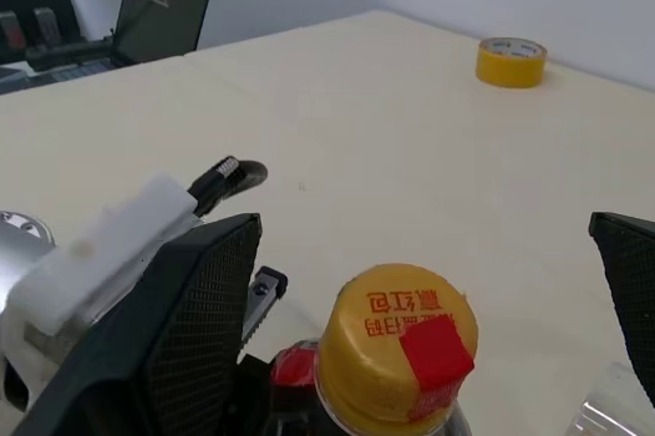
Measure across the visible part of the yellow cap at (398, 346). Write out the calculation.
Real size ≈ 3.3 cm
Edge pixels: (363, 435), (428, 271)
Apparent size = √((428 − 363)² + (435 − 271)²) = 176 px
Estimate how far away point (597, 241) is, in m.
0.104
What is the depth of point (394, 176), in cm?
43.6
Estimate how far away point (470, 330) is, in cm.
9.0
